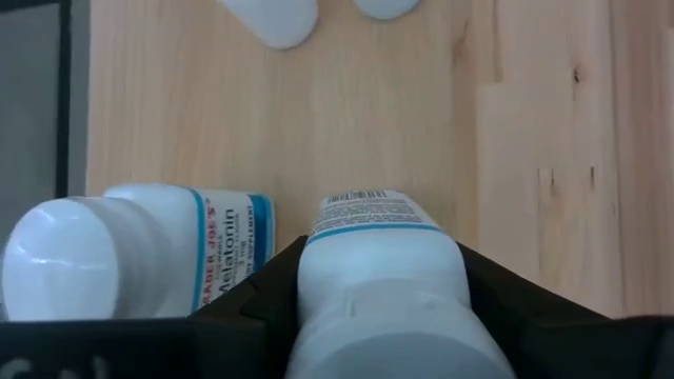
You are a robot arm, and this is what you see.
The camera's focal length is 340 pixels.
If I'm looking through this camera, how far away is the spot at (598, 294)? In cm, please. Number only.
24.8
Let me check the distance from the spot at (512, 166) to the spot at (627, 32). In cm, please. Number only.
12.6
Which is at a greater distance from the camera, the cap near (400, 342) or the spot at (562, 239)?
spot at (562, 239)
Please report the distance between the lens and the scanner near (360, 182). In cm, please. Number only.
Can't see any scanner.
